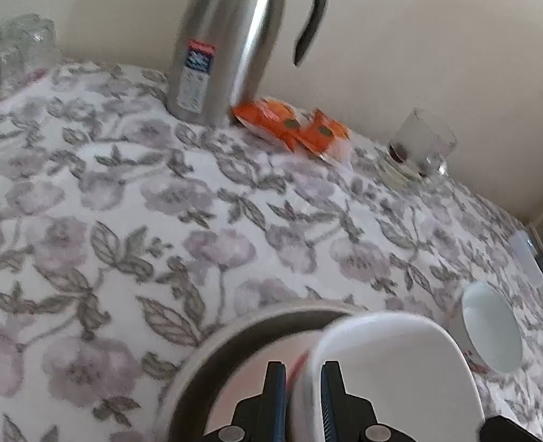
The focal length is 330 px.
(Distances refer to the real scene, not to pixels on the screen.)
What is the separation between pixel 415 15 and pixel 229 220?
44.1 cm

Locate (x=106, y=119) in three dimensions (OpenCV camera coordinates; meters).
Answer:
(-0.222, -0.147, 0.392)

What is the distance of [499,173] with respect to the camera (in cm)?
58.8

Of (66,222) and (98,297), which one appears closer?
(98,297)

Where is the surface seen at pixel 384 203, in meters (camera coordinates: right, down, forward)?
(0.154, -0.028, 0.436)

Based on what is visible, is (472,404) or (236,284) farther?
(236,284)

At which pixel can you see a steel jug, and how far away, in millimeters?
(237,26), 345 millimeters

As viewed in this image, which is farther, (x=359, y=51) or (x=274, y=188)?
(x=359, y=51)

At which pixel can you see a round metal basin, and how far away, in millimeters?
[216,364], 179 millimeters

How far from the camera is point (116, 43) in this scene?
19.42 inches

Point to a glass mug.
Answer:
(419, 147)

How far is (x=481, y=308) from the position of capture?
0.329 meters

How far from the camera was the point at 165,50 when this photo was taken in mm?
509

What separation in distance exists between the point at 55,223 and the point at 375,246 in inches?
13.94

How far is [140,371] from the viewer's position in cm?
21.6

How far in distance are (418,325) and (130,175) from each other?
0.315 metres

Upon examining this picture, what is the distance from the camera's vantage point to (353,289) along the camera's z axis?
12.90 inches

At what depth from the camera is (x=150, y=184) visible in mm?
339

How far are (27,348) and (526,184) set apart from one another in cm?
88.9

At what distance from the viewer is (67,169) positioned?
319mm

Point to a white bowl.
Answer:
(398,380)
